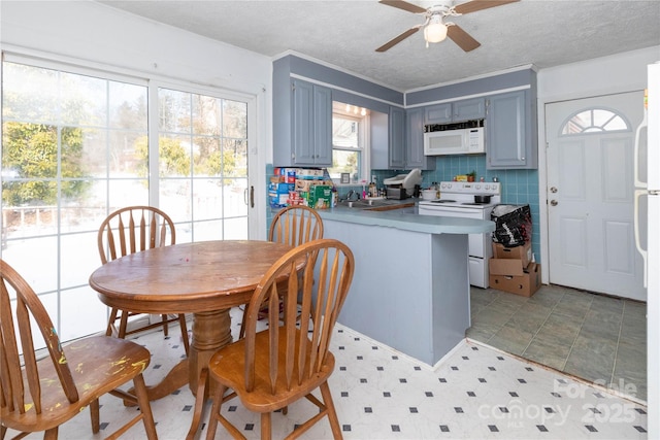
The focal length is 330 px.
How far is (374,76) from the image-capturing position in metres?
3.79

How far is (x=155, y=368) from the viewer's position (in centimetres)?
207

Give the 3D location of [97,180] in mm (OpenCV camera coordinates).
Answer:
(-1670, -281, 2350)

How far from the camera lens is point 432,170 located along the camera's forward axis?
4.50 m

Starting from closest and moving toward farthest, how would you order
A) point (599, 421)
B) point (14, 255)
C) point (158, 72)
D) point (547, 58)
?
point (599, 421), point (14, 255), point (158, 72), point (547, 58)

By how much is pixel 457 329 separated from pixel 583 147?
8.37 feet

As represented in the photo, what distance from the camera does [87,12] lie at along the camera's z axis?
219 cm

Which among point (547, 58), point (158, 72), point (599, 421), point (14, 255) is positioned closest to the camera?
point (599, 421)

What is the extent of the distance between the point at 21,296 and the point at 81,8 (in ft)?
7.20

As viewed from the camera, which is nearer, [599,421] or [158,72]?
[599,421]

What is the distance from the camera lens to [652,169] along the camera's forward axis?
52.8 inches

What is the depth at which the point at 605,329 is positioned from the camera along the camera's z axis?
100 inches

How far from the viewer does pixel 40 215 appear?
6.99 feet

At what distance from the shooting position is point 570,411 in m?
1.66

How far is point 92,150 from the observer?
2312mm

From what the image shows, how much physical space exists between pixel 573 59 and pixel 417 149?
1.82m

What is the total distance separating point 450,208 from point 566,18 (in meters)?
1.89

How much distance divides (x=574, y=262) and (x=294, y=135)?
323 centimetres

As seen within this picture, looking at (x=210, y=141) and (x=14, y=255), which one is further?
(x=210, y=141)

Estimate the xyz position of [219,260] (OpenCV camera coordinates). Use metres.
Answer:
(-0.57, 0.21, 1.68)

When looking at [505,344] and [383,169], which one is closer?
[505,344]

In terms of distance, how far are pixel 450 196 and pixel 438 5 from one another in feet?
8.71

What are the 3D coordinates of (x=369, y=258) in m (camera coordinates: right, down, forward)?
(0.29, 0.28, 2.38)
